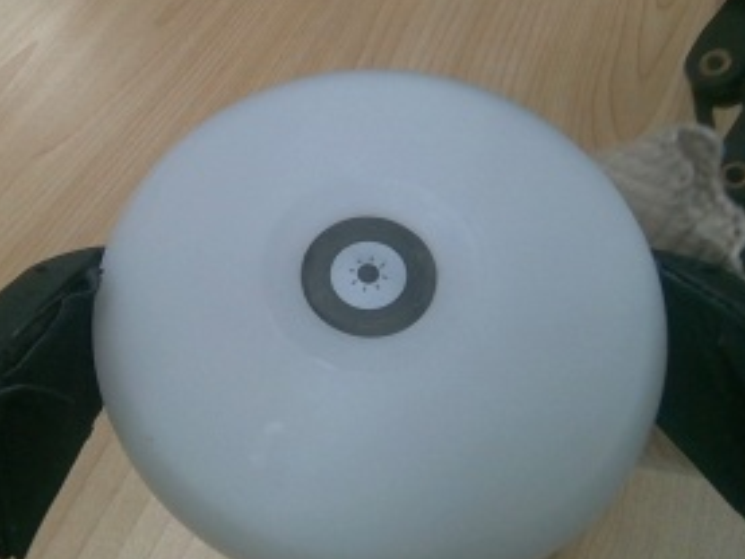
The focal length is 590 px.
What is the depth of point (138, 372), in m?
0.08
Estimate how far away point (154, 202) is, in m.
0.09
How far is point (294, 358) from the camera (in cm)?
7.3
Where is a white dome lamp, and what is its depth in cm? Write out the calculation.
Location: (377, 323)
Opposite edges: (98, 318), (662, 318)
Size in pixels = 662 - 98 = 564 px
Physical size ~ 7.6 cm
Depth = focal length * physical size / size in pixels = 590 * 7.6 / 564 = 8.0 cm
